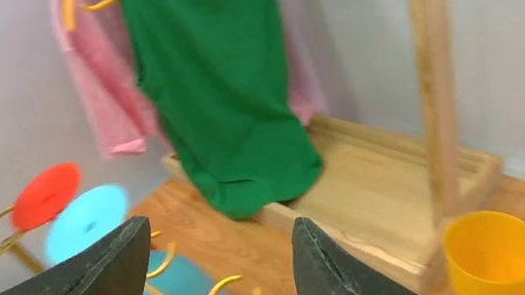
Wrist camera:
Give me the fingertip distance to the yellow cup. I need it in centimetres. about 41.6 cm
